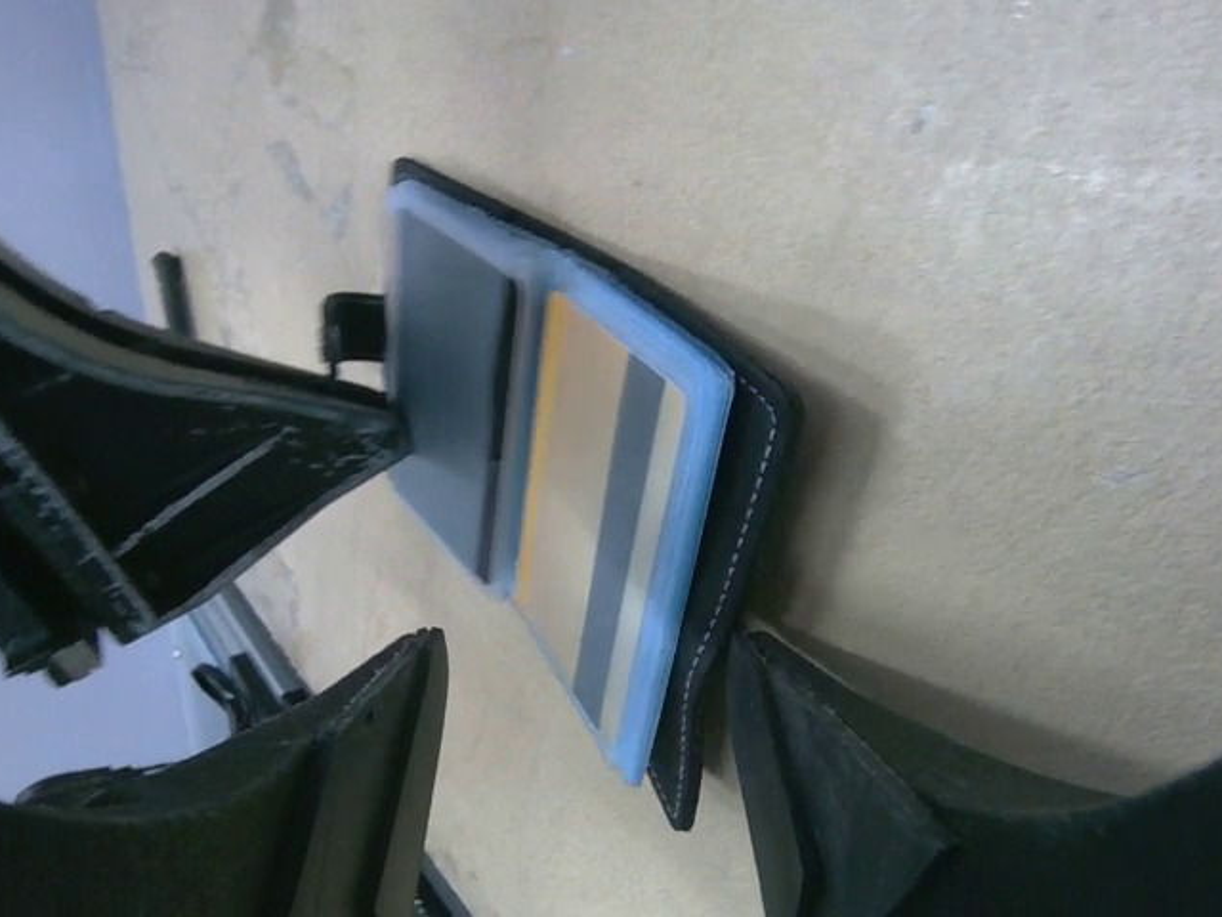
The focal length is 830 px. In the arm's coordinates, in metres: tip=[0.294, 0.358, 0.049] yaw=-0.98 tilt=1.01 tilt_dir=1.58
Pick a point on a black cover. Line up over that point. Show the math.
Black cover: at (764, 415)
Going straight down, the gripper lands at: (667, 640)
Gap right in the picture: about 0.016 m
Gap up in the picture: about 0.046 m
Picture right, in the arm's axes = (cos(yaw), sin(yaw)) = (cos(-0.98), sin(-0.98)) = (0.557, -0.830)
Picture up, in the arm's axes = (-sin(yaw), cos(yaw)) = (0.830, 0.557)
Move = gap right * picture right + gap up * picture up = 0.016 * (0.557, -0.830) + 0.046 * (0.830, 0.557) = (0.047, 0.012) m
Goal = tip + move = (0.294, 0.358) + (0.047, 0.012) = (0.341, 0.370) m
Length of the move = sqrt(0.047^2 + 0.012^2) = 0.049 m
Lined up to begin with (within 0.02 m)? 0.049 >= 0.02, so no
